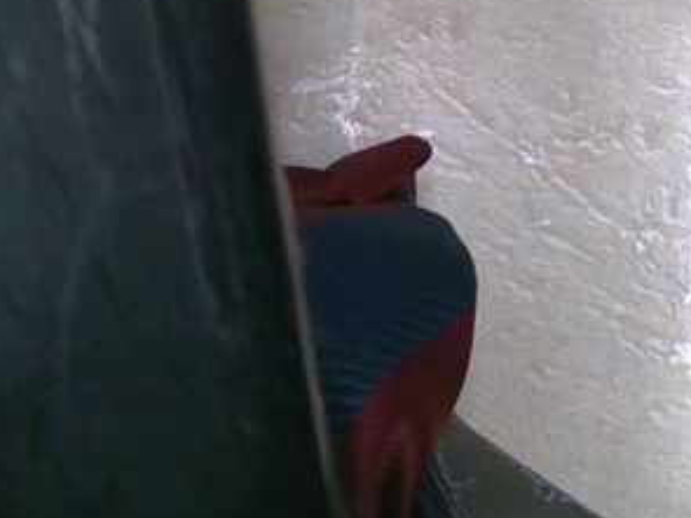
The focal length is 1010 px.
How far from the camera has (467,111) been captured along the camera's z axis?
16.0 cm

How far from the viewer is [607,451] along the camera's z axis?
156 mm

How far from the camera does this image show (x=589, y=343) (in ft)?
0.515

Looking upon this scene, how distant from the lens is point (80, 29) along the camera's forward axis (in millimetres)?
47

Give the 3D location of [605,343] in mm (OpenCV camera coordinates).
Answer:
(39, 12, 157)

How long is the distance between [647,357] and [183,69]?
0.123 m

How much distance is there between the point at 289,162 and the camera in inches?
6.34

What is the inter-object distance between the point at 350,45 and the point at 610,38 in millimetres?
41

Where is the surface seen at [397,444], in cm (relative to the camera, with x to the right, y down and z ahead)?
(0.4, 1.7, 9.4)

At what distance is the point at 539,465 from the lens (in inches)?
6.14

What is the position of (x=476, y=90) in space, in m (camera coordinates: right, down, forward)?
(0.020, -0.027, 0.161)

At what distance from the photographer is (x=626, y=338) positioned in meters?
0.157

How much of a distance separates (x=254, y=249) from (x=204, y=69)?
1.0 cm

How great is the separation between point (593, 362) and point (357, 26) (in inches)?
2.52

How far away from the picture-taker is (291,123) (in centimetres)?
16.2

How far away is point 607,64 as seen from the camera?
6.29 inches
